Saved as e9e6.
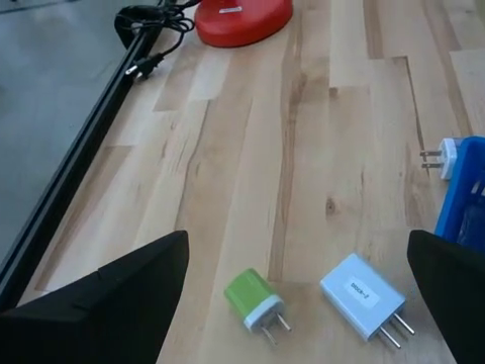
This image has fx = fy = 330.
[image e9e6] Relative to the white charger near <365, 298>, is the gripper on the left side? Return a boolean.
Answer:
true
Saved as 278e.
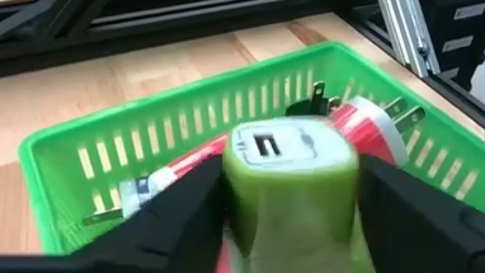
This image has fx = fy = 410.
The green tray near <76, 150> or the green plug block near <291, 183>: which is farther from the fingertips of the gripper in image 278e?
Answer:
the green tray
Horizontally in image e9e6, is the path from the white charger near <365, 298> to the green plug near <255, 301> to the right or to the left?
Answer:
left
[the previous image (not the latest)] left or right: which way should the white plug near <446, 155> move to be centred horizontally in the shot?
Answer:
left
